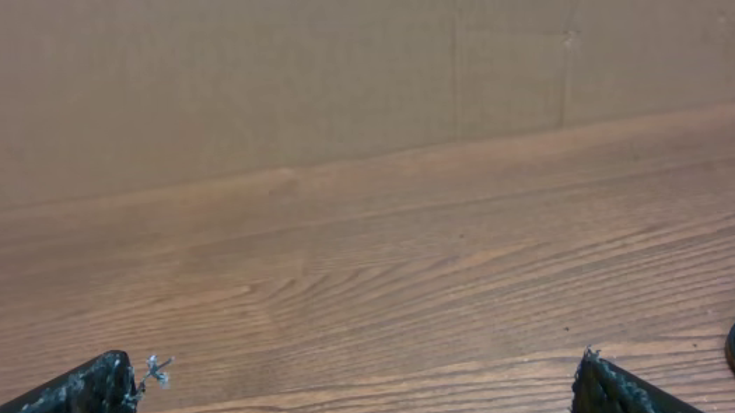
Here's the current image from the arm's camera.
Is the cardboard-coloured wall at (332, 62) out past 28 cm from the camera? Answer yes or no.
yes
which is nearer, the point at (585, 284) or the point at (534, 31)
Should be the point at (585, 284).
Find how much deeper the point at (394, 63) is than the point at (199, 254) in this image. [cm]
The gap is 12.2 cm.
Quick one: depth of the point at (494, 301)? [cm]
Around 34.5 cm.
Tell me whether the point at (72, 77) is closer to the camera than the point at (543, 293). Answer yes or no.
no
